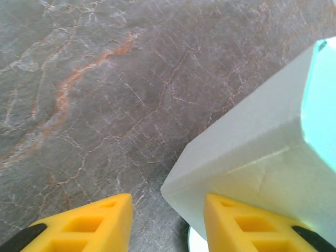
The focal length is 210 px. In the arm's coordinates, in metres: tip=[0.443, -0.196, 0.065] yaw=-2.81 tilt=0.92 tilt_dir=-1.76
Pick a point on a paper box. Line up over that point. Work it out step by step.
Paper box: pixel (252, 157)
Where the gripper would land: (127, 200)
Offset right in the picture ≈ 0.005 m
Offset up in the picture ≈ 0.015 m
Picture right, in the arm's axes = (cos(yaw), sin(yaw)) = (cos(-2.81), sin(-2.81)) = (-0.946, -0.326)
Picture up, in the arm's axes = (-sin(yaw), cos(yaw)) = (0.326, -0.946)
Move = offset right * picture right + offset up * picture up = 0.005 * (-0.946, -0.326) + 0.015 * (0.326, -0.946) = (0.000, -0.016) m
Target = tip + move = (0.443, -0.196) + (0.000, -0.016) = (0.443, -0.212) m
Distance to move = sqrt(0.000^2 + (-0.016)^2) = 0.016 m
Lined up before moving (within 0.02 m)? 0.016 < 0.02, so yes
